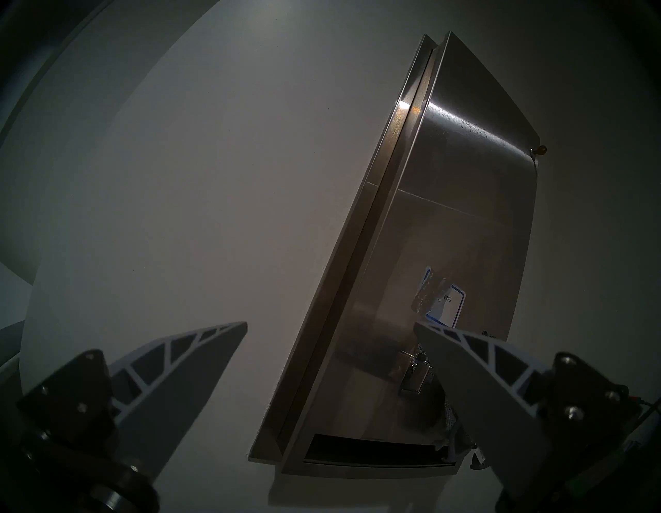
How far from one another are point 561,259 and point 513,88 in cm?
44.7

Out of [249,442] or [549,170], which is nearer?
[249,442]

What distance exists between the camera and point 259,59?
27.3 centimetres

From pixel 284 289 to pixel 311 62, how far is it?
0.29 meters

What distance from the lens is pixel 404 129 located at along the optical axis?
1.057 ft

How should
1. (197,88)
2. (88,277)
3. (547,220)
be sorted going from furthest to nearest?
(547,220) > (197,88) > (88,277)

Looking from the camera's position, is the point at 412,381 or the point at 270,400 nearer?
the point at 270,400

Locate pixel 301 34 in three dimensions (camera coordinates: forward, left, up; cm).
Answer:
(29.5, 3.9, 30.1)

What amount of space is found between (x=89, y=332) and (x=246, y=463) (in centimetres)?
22.4

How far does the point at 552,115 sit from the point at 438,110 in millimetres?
632

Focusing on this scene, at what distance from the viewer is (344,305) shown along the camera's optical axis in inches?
10.49

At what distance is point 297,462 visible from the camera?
0.23 metres

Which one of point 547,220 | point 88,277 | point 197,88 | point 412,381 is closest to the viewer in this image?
point 88,277

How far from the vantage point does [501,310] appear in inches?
14.56

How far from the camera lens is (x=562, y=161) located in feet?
1.93

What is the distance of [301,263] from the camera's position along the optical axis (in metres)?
0.29

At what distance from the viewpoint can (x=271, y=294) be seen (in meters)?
0.28

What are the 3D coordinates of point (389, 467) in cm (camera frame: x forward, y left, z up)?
(27.6, -7.4, -26.0)

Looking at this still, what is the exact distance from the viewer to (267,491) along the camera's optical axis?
267 millimetres

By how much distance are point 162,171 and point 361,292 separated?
0.24 metres

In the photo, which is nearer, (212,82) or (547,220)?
(212,82)

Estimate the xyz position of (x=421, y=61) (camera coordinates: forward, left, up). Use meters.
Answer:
(0.377, -0.155, 0.333)

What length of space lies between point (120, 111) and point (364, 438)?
17.43 inches
